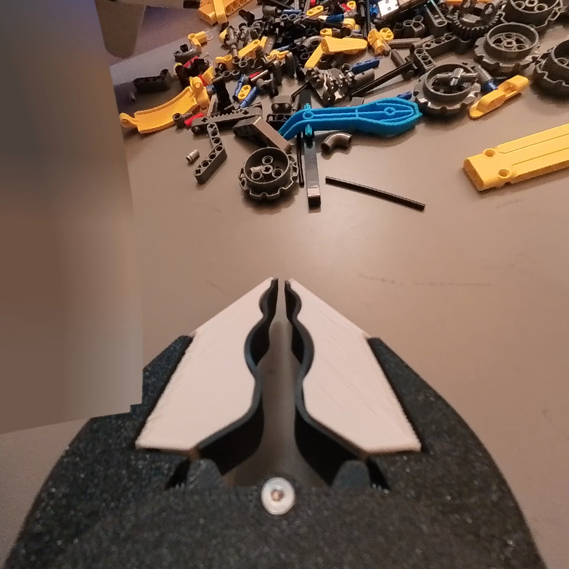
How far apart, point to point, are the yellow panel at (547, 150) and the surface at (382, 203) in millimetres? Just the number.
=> 94
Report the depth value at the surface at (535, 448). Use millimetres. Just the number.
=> 122
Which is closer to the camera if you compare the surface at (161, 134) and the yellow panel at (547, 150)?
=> yellow panel at (547, 150)
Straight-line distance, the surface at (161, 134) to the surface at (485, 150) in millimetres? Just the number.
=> 233
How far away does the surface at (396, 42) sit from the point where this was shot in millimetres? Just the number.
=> 242
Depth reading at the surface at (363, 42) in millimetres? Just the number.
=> 247
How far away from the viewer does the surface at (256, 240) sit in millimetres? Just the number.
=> 192
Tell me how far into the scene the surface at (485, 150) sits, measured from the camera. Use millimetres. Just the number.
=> 183
